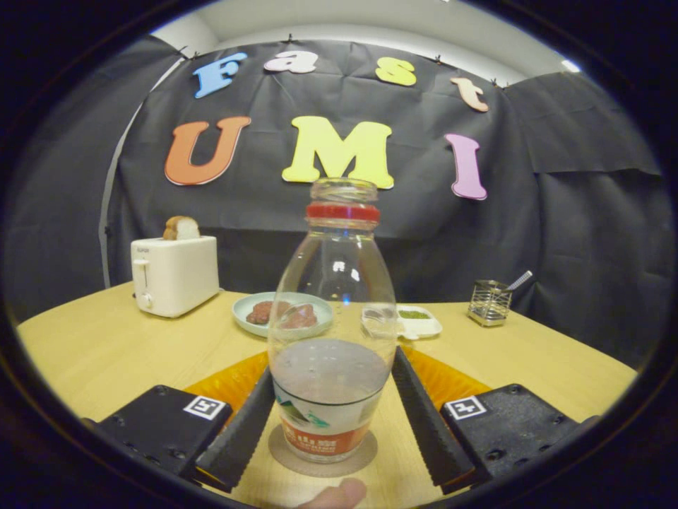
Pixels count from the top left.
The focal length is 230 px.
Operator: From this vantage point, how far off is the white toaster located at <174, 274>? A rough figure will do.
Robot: 13 inches or so.
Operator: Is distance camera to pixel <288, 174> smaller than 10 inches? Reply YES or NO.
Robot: NO.
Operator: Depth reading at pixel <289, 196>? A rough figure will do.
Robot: That's 25 inches.
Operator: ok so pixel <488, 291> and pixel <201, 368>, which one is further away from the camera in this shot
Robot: Probably pixel <488, 291>.
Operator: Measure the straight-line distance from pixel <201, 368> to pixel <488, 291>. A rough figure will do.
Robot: Somewhere around 22 inches.
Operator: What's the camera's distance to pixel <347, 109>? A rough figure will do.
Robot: Maybe 27 inches.
